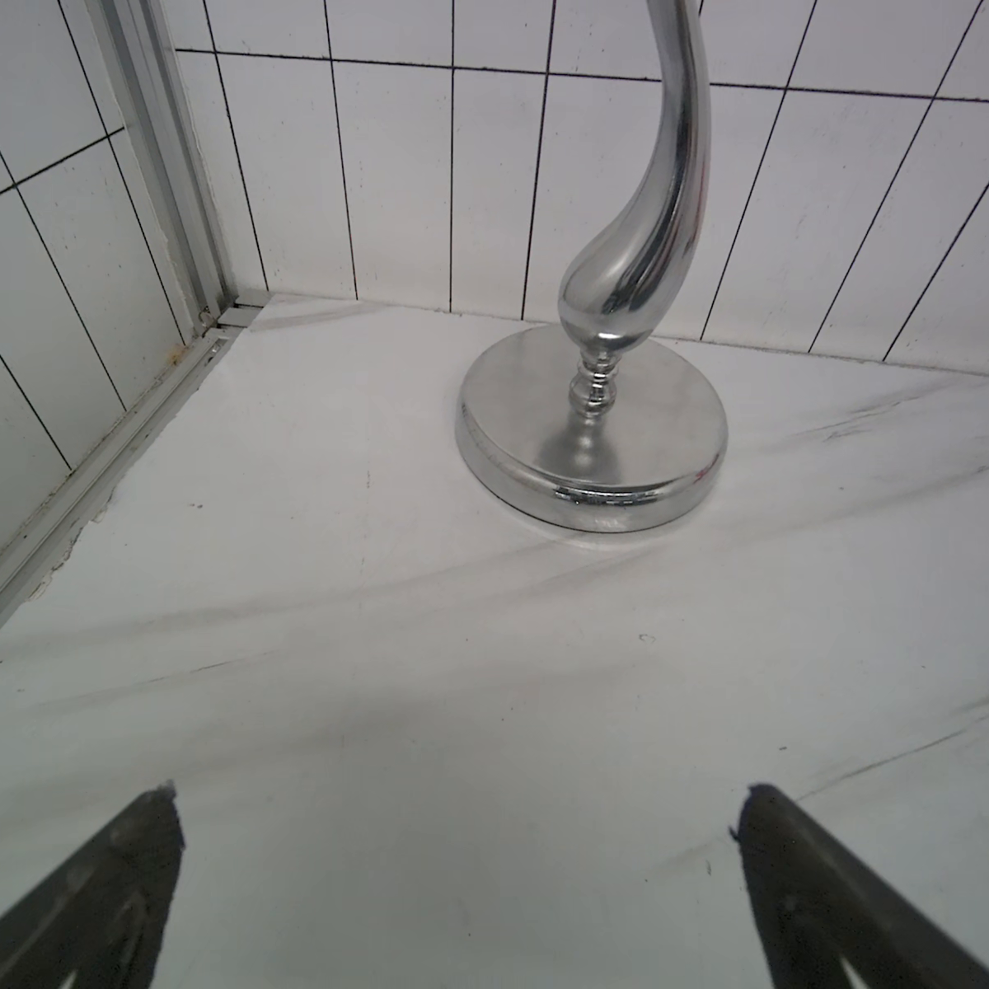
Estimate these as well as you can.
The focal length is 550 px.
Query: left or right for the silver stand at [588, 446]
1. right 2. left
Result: 1. right
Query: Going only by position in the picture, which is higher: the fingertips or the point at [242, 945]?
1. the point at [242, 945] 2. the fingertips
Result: 2. the fingertips
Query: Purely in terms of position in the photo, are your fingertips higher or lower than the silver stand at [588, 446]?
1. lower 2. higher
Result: 1. lower
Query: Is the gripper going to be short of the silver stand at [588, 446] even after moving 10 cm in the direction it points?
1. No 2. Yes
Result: 2. Yes
